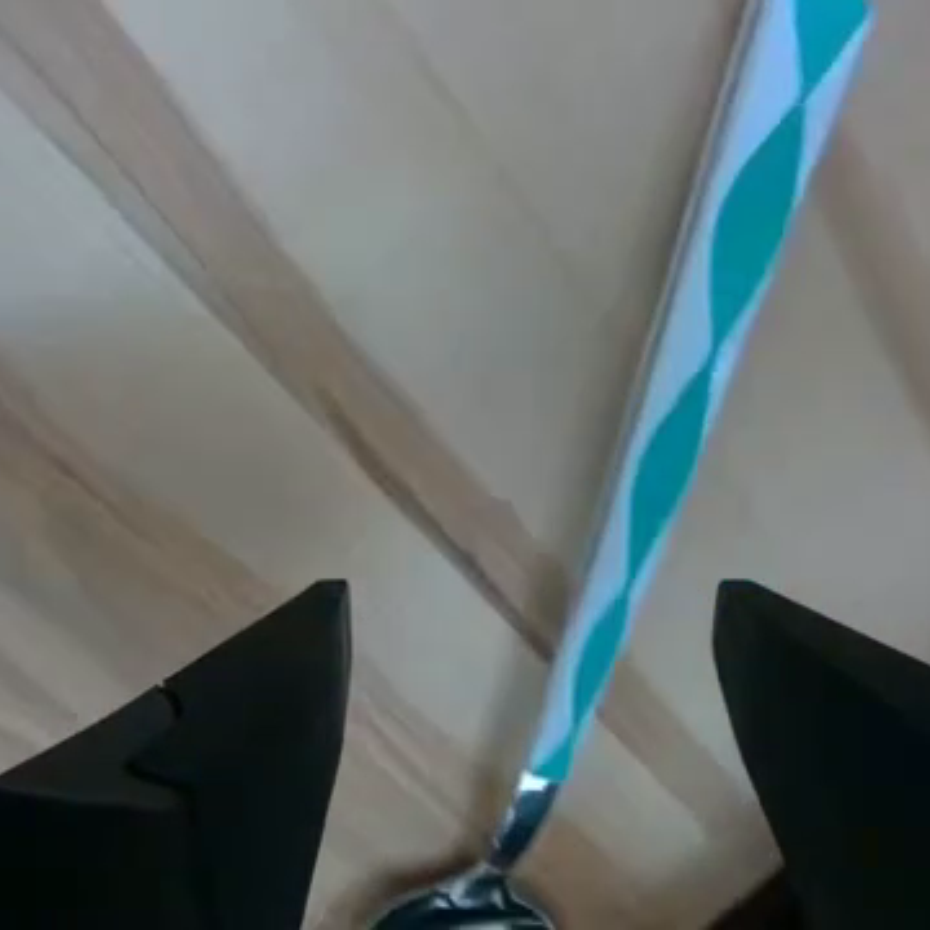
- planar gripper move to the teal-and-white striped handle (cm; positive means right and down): +3.7, -6.8
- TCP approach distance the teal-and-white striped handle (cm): 3.4
